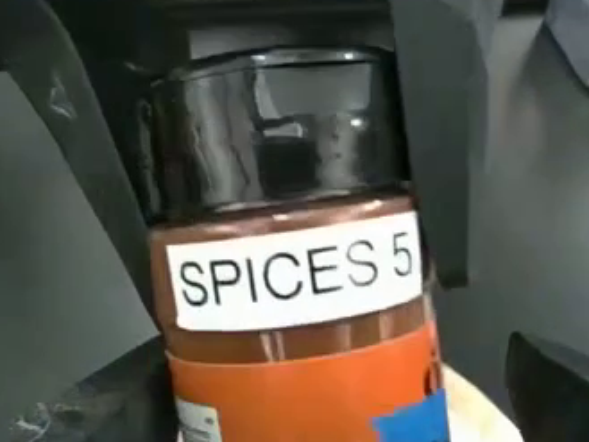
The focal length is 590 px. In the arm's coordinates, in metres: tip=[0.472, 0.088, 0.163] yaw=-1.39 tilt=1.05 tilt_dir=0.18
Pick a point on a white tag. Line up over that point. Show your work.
White tag: pixel (290, 278)
Where the gripper would land: (360, 359)
Gap right in the image: about -0.013 m
Gap up in the image: about -0.009 m, ignoring height (the point only appears above the landing spot because of the viewpoint)
Image right, in the arm's axes = (cos(yaw), sin(yaw)) = (cos(-1.39), sin(-1.39)) = (0.180, -0.984)
Image up, in the arm's axes = (-sin(yaw), cos(yaw)) = (0.984, 0.180)
Move = gap right * image right + gap up * image up = -0.013 * (0.180, -0.984) + (-0.009) * (0.984, 0.180) = (-0.011, 0.011) m
New position = tip + move = (0.472, 0.088) + (-0.011, 0.011) = (0.461, 0.099) m
Length of the move = sqrt((-0.011)^2 + 0.011^2) = 0.016 m
Lined up before the move (within 0.02 m)? 0.016 < 0.02, so yes
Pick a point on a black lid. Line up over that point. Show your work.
Black lid: pixel (274, 131)
Where the gripper would land: (360, 359)
Gap right in the image: about -0.015 m
Gap up in the image: about 0.007 m
Image right, in the arm's axes = (cos(yaw), sin(yaw)) = (cos(-1.39), sin(-1.39)) = (0.180, -0.984)
Image up, in the arm's axes = (-sin(yaw), cos(yaw)) = (0.984, 0.180)
Move = gap right * image right + gap up * image up = -0.015 * (0.180, -0.984) + 0.007 * (0.984, 0.180) = (0.004, 0.016) m
New position = tip + move = (0.472, 0.088) + (0.004, 0.016) = (0.476, 0.104) m
Length of the move = sqrt(0.004^2 + 0.016^2) = 0.016 m
Lined up before the move (within 0.02 m)? 0.016 < 0.02, so yes
